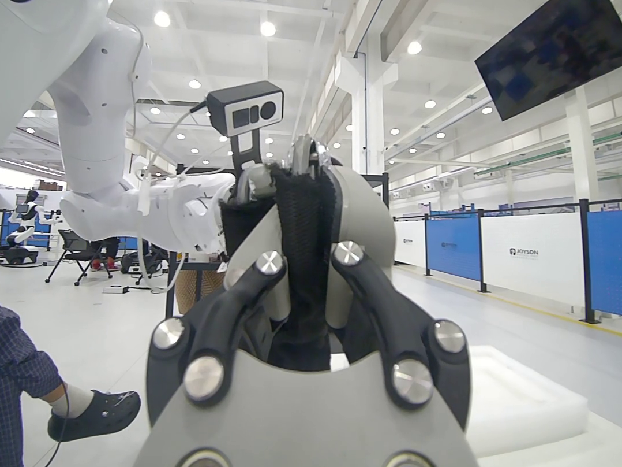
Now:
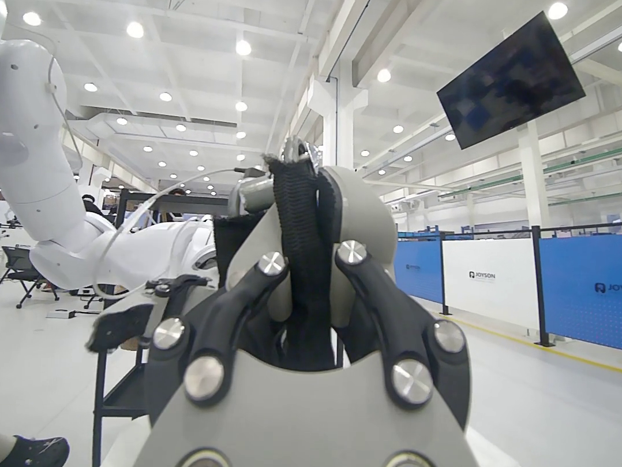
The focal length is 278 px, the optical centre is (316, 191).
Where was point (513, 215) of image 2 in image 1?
[556, 192]
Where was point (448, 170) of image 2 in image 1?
[484, 146]
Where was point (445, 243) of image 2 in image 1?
[483, 220]
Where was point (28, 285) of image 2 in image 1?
[84, 264]
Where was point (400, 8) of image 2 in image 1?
out of view
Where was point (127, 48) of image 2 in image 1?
[156, 38]
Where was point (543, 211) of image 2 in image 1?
[592, 186]
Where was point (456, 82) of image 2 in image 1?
[495, 49]
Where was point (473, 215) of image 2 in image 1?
[512, 192]
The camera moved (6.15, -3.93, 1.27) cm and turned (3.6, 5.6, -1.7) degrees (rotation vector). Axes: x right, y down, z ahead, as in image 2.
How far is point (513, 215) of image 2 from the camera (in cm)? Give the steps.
In image 1: (556, 192)
Lens distortion: too large to triangulate
Estimated depth ≈ 442.9 cm
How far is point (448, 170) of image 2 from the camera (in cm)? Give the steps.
In image 1: (484, 146)
Lens distortion: too large to triangulate
Estimated depth ≈ 553.9 cm
